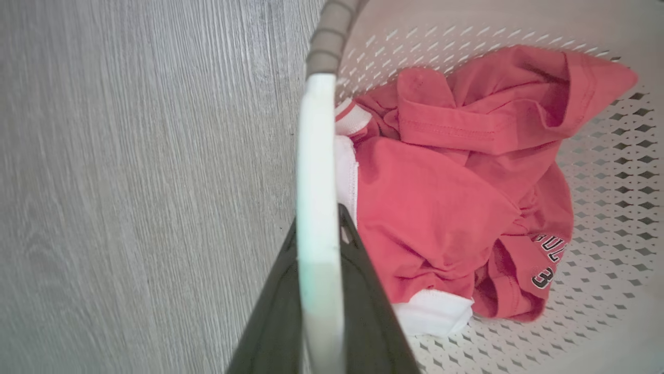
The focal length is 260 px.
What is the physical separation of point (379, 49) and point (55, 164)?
27.0 cm

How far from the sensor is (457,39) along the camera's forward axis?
0.509ft

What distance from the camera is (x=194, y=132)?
0.23 m

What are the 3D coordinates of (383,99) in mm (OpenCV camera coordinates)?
(40, -58, 187)

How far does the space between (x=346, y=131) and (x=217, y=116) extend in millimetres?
128

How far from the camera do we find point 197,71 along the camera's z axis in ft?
0.73

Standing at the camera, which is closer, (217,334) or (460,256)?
(460,256)

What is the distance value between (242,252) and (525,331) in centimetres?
24.5

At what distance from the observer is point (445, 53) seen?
168 millimetres

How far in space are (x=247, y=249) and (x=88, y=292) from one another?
0.14 meters

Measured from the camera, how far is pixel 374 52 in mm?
150

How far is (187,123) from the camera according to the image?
0.22 m

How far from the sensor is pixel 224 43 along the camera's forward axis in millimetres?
228

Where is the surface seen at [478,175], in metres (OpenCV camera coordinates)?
(0.109, -0.001, 0.185)

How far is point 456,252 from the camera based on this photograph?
184mm

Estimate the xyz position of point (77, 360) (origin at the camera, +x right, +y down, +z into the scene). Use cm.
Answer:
(-22.6, 16.4, 21.0)

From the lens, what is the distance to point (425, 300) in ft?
0.63

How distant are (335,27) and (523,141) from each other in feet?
0.58

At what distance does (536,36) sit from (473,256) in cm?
16.0

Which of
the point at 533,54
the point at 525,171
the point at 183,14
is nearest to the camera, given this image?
the point at 533,54

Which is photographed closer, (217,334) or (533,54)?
(533,54)

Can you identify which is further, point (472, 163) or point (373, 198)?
point (472, 163)

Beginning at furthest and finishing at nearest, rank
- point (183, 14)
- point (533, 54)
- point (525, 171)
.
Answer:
point (183, 14) → point (525, 171) → point (533, 54)
